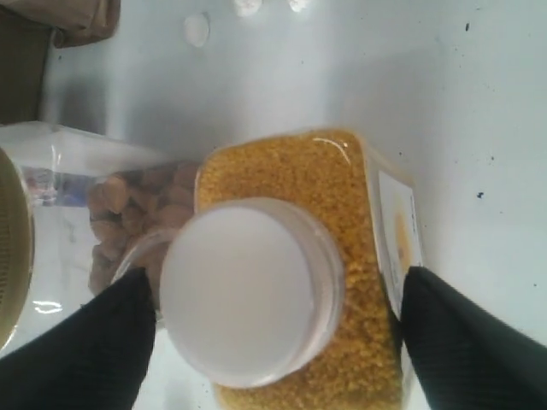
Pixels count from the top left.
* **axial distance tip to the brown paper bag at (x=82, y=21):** 259 millimeters
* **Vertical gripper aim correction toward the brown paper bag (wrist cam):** Up
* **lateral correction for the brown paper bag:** Left
